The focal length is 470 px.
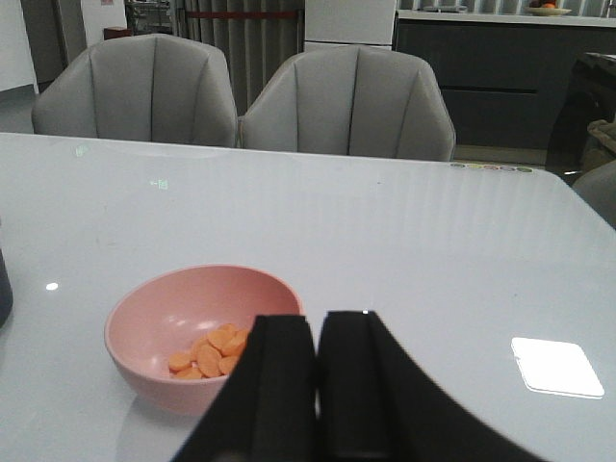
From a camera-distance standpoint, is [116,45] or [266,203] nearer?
[266,203]

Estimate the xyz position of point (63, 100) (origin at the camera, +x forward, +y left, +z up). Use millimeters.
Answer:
(1119, 567, 279)

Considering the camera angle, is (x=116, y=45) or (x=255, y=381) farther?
(x=116, y=45)

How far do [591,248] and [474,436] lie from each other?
1.987 ft

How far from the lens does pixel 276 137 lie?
1.116 metres

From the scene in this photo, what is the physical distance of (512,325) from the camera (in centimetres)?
43.9

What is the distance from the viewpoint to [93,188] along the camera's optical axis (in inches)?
27.89

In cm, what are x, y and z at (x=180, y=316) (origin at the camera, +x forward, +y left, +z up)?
(39.1, 10.3, -7.9)

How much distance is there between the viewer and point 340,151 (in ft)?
3.843

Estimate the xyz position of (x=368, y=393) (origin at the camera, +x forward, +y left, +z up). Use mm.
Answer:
(87, -12, -32)

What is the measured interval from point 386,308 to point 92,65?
1.024m

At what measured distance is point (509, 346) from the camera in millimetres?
414

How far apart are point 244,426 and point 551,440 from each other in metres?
0.330

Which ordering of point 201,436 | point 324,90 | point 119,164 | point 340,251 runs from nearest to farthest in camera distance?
point 201,436, point 340,251, point 119,164, point 324,90

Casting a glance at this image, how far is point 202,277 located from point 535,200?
21.28 inches

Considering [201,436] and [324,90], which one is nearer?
[201,436]

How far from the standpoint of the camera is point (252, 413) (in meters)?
0.077

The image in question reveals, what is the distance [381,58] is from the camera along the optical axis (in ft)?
3.722

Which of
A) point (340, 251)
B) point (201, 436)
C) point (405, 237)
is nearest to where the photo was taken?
point (201, 436)

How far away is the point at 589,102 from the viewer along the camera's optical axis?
5.981 ft

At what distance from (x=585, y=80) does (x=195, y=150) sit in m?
1.724

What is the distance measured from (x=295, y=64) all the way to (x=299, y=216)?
622 millimetres

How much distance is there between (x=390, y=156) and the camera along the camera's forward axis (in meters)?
1.123
